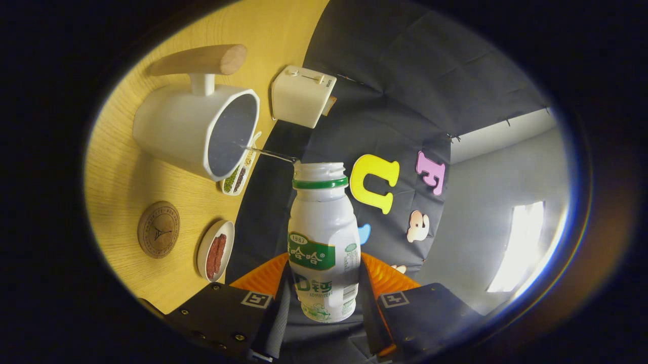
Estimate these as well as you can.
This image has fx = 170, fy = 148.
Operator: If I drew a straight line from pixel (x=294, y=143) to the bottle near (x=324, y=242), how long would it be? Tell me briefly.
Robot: Somewhere around 91.9 centimetres.
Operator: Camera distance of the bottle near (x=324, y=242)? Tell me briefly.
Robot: Estimated at 9.6 centimetres.
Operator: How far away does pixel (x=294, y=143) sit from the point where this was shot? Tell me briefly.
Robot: Depth: 92.6 centimetres.
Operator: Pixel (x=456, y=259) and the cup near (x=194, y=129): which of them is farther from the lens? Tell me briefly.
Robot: Pixel (x=456, y=259).
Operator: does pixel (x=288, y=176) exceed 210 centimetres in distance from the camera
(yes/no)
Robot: No
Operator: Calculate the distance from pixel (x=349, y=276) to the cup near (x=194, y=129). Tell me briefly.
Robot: I'd say 16.7 centimetres.
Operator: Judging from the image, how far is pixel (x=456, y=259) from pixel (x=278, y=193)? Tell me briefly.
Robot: Around 241.7 centimetres, point to point.
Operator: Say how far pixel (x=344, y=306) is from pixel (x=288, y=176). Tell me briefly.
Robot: Around 82.3 centimetres.
